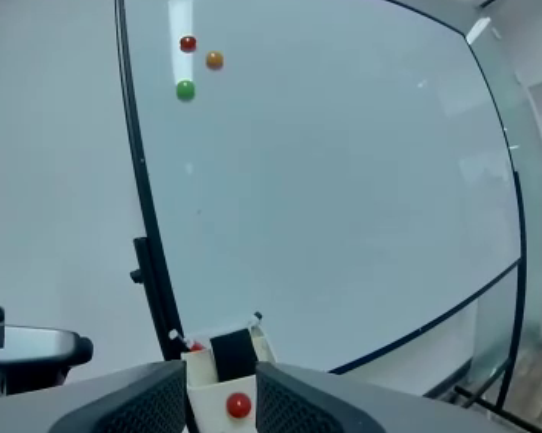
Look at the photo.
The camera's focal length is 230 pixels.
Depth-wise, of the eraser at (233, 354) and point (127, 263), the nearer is the eraser at (233, 354).
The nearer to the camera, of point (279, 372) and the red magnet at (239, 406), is point (279, 372).
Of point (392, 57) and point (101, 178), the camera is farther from point (392, 57).
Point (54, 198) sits 272 mm from the camera.
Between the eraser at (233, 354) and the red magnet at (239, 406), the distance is 63 mm.
